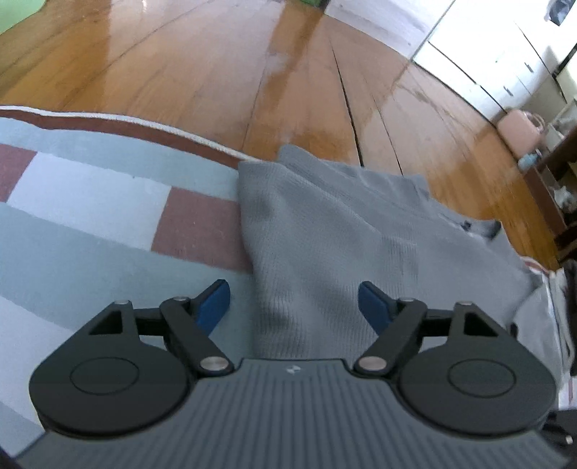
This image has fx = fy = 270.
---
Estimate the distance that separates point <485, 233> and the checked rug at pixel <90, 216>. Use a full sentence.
Between point <485, 233> and the checked rug at pixel <90, 216>, the distance is 46.0 centimetres.
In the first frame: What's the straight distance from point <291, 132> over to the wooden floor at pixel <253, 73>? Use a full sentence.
distance from point <291, 132> to the wooden floor at pixel <253, 73> is roughly 14.1 centimetres
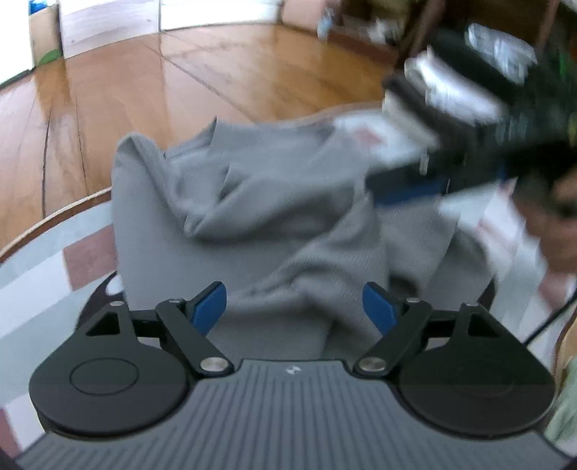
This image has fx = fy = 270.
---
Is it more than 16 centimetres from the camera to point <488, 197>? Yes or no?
yes
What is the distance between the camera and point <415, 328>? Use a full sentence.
The camera sees point <415, 328> at a depth of 7.6 centimetres.
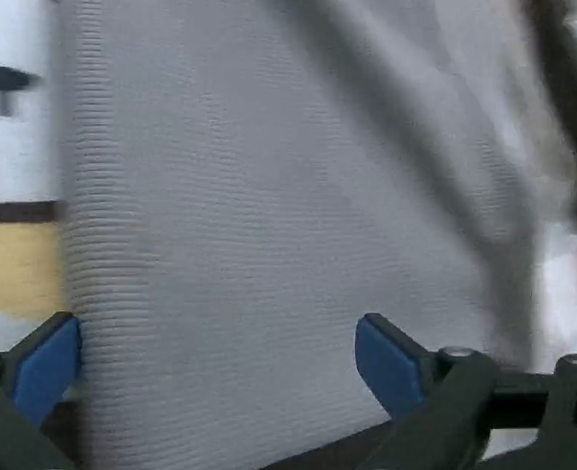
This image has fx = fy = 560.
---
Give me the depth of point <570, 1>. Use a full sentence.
The image puts point <570, 1> at a depth of 42.1 centimetres.
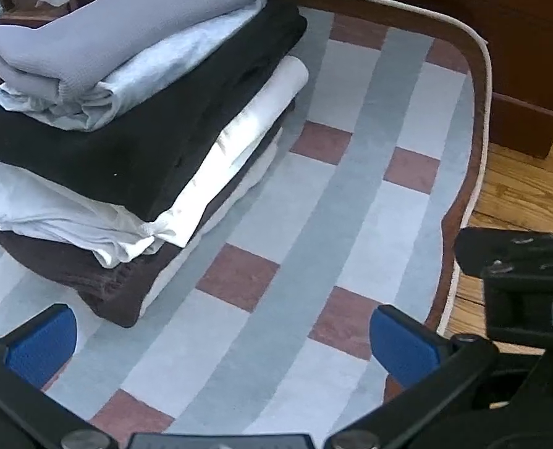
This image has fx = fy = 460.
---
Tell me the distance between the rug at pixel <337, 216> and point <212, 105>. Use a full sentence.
Measured in 3D, the distance from the rug at pixel <337, 216> to point <212, 105> is 23.6 centimetres.
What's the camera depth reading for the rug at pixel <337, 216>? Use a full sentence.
The rug at pixel <337, 216> sits 57.2 centimetres from the camera.
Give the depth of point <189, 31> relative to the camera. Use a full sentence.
Along the camera's viewing axis, point <189, 31> is 38.7 centimetres out.
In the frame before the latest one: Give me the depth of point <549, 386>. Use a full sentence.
Point <549, 386> has a depth from the camera of 8.7 centimetres.
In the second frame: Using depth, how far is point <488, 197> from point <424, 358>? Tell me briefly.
Straight-line distance, point <488, 197> to point <424, 358>: 47.4 centimetres.
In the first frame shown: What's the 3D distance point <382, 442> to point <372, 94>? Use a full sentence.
From point <382, 442> to point <372, 94> it is 55.4 centimetres.
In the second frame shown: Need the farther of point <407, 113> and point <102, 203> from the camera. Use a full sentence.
Ranking point <407, 113> and point <102, 203> by depth, the farther comes out as point <407, 113>.
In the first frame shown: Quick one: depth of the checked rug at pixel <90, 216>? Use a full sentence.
The image puts the checked rug at pixel <90, 216> at a depth of 14.9 centimetres.
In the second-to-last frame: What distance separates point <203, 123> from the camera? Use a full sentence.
The distance between the lens and point <203, 123> is 19.9 centimetres.
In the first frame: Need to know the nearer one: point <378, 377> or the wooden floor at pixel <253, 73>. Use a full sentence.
Depth-wise, of point <378, 377> and the wooden floor at pixel <253, 73>, the nearer is point <378, 377>.
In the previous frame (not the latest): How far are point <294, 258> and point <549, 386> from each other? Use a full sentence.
distance from point <294, 258> to point <549, 386> is roughly 13.4 centimetres
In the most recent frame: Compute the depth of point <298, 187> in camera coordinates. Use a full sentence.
The z-distance from the camera to point <298, 187> is 60.1 centimetres.
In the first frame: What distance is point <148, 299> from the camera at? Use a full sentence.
In camera coordinates, point <148, 299> has a depth of 14.3 centimetres.
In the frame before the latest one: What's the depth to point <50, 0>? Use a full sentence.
The range from the camera to point <50, 0> is 17.5 centimetres.
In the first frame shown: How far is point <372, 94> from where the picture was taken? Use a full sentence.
Point <372, 94> sits 47.6 centimetres from the camera.
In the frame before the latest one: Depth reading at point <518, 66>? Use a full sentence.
From the lens, point <518, 66> is about 46.7 centimetres away.
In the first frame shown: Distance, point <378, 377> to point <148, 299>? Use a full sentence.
Between point <378, 377> and point <148, 299>, the distance is 13.8 centimetres.
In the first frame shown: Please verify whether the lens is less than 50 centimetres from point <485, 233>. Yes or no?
yes
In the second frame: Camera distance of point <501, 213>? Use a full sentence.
Seen from the camera, point <501, 213> lies at a depth of 38.0 centimetres.
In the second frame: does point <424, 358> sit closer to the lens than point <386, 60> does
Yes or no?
yes
